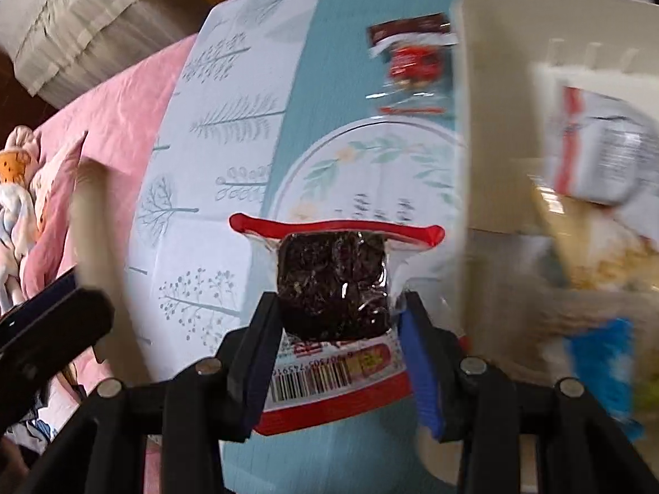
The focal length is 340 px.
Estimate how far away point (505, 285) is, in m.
0.189
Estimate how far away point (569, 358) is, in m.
0.138
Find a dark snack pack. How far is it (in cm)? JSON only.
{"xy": [336, 269], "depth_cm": 11.4}
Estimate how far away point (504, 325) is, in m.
0.180
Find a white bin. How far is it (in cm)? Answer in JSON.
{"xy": [588, 50], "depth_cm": 20.7}
